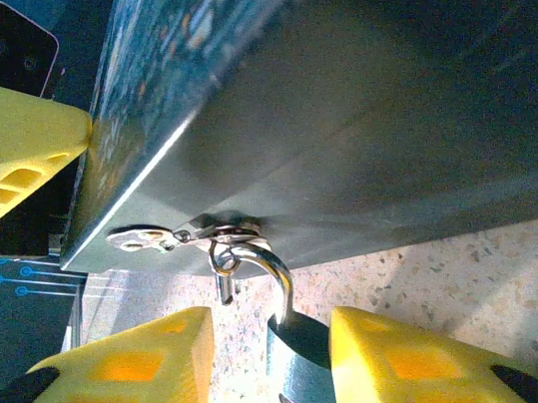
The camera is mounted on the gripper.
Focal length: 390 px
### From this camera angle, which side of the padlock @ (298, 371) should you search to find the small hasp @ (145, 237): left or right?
left

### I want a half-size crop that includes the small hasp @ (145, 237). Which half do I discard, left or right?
right

